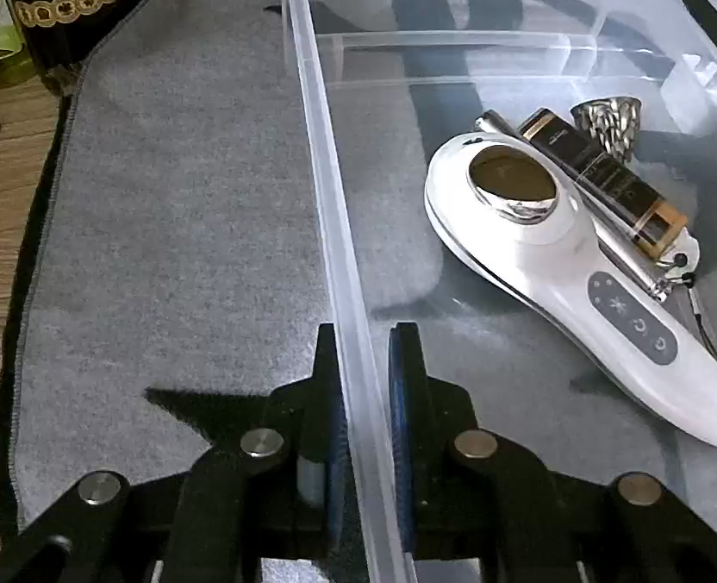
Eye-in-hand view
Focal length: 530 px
Q: Give the depth of the spot at pixel [561, 539] relative to the camera. Use metres. Return JSON.
A: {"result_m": 0.062}
Q: Give the depth of the spot at pixel [556, 194] relative to the camera. Use metres. Return JSON.
A: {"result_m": 0.160}
Q: Give the depth of the spot at pixel [199, 40] relative to the camera. Use metres. Return JSON.
A: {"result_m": 0.233}
Q: Give the depth of the spot at pixel [58, 403] relative to the camera. Use metres. Return JSON.
A: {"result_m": 0.161}
Q: Give the depth of the spot at pixel [6, 271] relative to the camera. Use metres. Return JSON.
A: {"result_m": 0.190}
Q: Give the depth of the spot at pixel [527, 418] relative to the camera. Use metres. Return JSON.
A: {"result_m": 0.168}
Q: What's the depth of the spot at pixel [401, 386] in this frame? Use metres. Return JSON.
A: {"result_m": 0.100}
